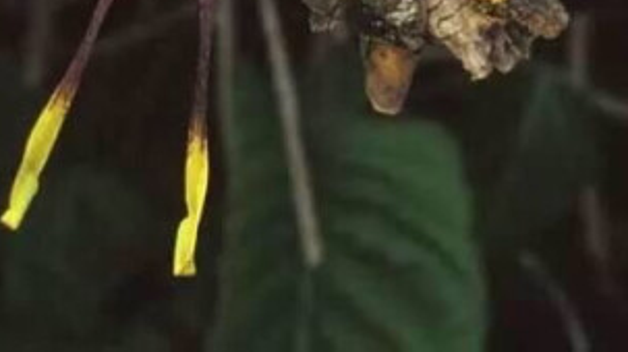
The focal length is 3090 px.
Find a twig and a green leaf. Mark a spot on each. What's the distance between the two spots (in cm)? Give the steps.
Twig: at (282, 81), depth ~ 63.5 cm
Green leaf: at (361, 230), depth ~ 64.2 cm
Gap across the image ~ 3.6 cm
Depth gap = 64.2 - 63.5 = 0.7 cm
Total distance = sqrt(gap across the image**2 + depth gap**2) = sqrt(3.6**2 + 0.7**2) = 3.7 cm
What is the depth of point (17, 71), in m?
0.711
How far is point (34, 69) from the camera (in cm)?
71.0
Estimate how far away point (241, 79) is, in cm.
66.2
